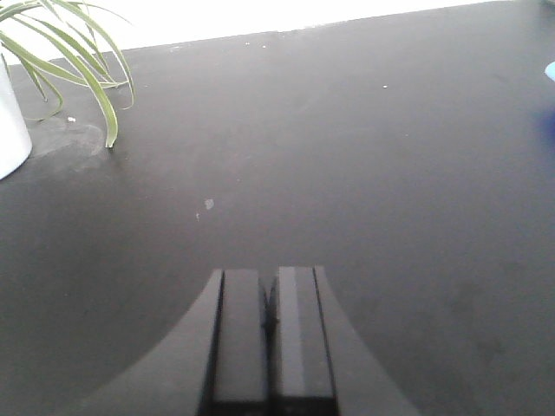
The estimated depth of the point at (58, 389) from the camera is 251 mm.
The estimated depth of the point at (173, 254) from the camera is 331 mm.
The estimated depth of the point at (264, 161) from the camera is 421 mm.
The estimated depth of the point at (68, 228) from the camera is 376 mm.
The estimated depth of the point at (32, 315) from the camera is 299 mm.
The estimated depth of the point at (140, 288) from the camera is 306 mm.
